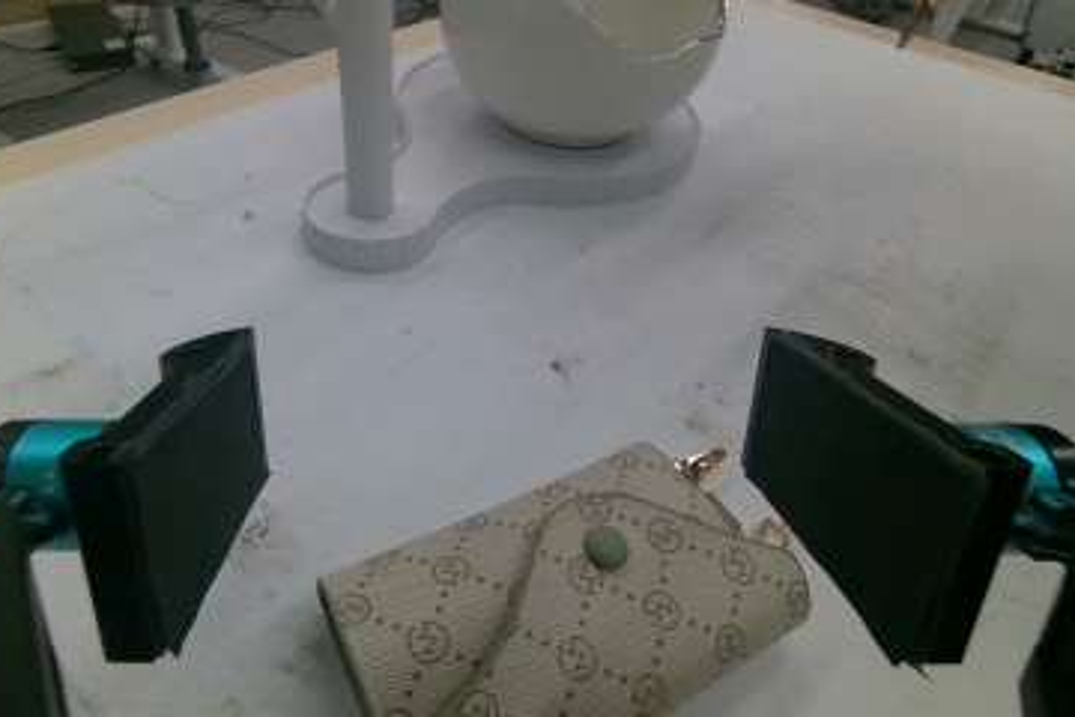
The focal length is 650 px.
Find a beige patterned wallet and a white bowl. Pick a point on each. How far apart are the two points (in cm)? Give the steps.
Beige patterned wallet: pixel (589, 598), depth ~ 14.4 cm
White bowl: pixel (577, 67), depth ~ 27.3 cm
Difference across the image ~ 17.8 cm
Depth difference = 27.3 - 14.4 = 12.9 cm
Total distance = sqrt(difference across the image**2 + depth difference**2) = sqrt(17.8**2 + 12.9**2) = 22.0 cm
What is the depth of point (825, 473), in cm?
8.5
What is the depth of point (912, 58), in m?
0.499
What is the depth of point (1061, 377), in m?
0.251
